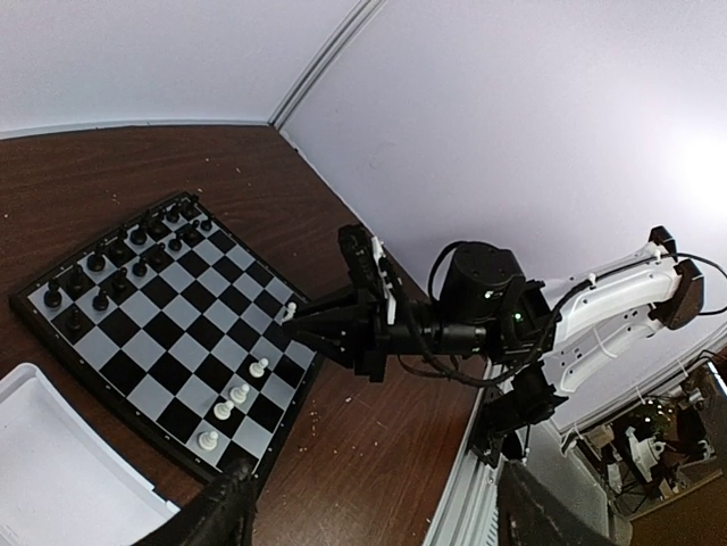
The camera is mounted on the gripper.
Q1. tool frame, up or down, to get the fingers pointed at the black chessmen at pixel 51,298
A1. Move the gripper down.

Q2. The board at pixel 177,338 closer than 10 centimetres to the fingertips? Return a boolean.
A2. false

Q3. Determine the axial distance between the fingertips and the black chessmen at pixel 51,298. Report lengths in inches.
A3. That'd be 6 inches.

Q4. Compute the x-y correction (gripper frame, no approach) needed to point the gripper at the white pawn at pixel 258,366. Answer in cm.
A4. It's 12 centimetres left and 14 centimetres down.

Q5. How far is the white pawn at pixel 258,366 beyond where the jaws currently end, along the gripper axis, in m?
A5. About 0.24 metres, forward only.

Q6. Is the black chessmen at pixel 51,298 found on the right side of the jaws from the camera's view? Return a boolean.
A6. false

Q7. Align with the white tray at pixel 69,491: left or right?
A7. Left.

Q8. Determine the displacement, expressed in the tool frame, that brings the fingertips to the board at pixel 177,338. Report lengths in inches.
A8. Using the gripper's own axes, the move from the fingertips to the board at pixel 177,338 is 8 inches left, 4 inches down and 9 inches forward.

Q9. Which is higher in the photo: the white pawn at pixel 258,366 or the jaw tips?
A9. In the photo, the white pawn at pixel 258,366 appears higher than the jaw tips.

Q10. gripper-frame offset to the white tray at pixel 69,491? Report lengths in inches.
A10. You'd move 9 inches left, 5 inches down and 2 inches forward.

